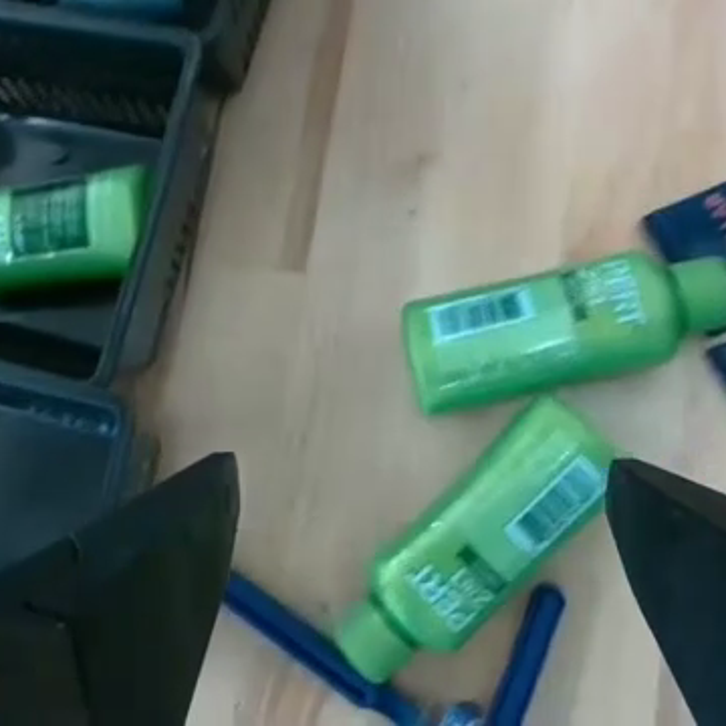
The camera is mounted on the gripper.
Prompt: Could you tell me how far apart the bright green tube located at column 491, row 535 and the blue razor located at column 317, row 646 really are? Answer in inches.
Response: I'd say 2.8 inches.

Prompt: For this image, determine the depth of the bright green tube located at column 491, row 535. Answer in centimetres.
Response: Estimated at 19.0 centimetres.

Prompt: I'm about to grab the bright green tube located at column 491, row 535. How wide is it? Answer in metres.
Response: My estimate is 0.034 metres.

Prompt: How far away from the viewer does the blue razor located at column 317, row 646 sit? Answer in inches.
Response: 8.4 inches, roughly.

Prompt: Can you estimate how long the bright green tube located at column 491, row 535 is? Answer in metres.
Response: Approximately 0.099 metres.

